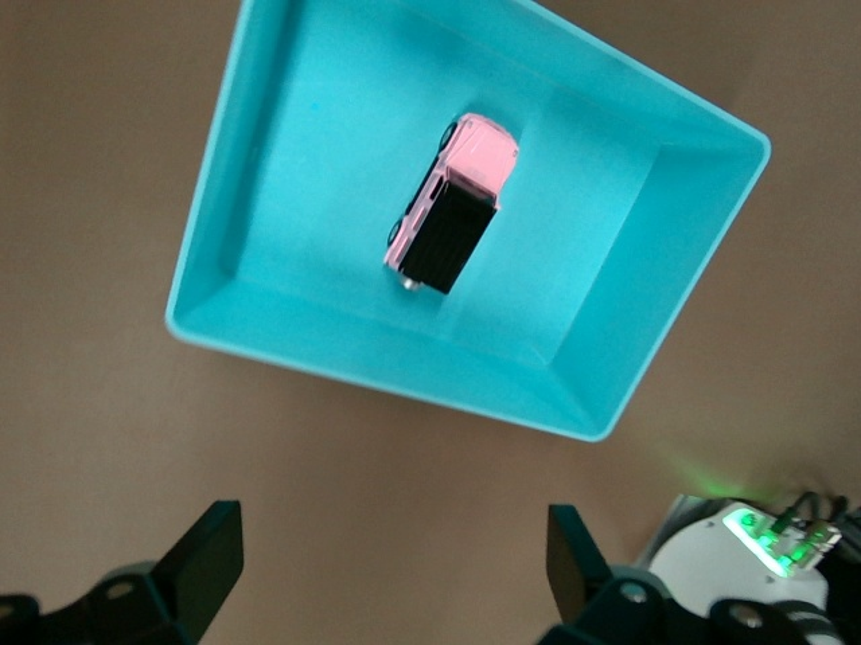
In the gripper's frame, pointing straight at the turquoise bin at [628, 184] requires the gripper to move up.
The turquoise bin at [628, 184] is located 36.2 cm from the end effector's fingertips.
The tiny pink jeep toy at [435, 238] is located 23.5 cm from the end effector's fingertips.
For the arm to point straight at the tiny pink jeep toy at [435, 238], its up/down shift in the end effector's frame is 9.6 cm up.
